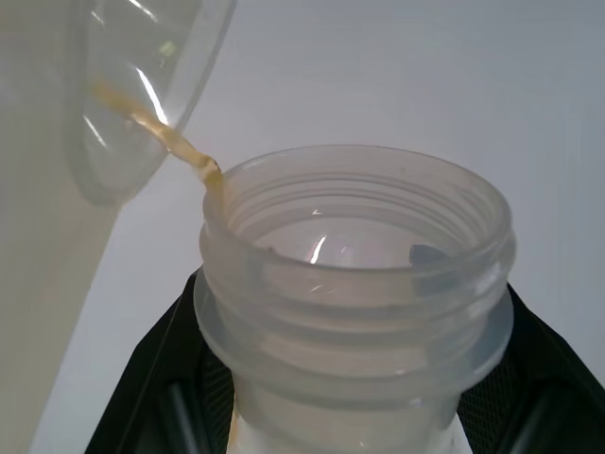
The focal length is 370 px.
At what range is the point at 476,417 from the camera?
0.238ft

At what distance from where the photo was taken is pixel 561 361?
0.211 feet

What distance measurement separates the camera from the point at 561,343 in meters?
0.068

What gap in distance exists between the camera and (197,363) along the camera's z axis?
62mm

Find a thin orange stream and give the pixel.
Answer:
(181, 146)

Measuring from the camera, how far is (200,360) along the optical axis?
2.49 inches

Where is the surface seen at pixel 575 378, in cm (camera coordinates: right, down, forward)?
(4.7, 2.6, 6.2)

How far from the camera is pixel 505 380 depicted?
0.221ft

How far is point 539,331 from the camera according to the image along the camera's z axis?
69mm

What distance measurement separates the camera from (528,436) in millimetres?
63
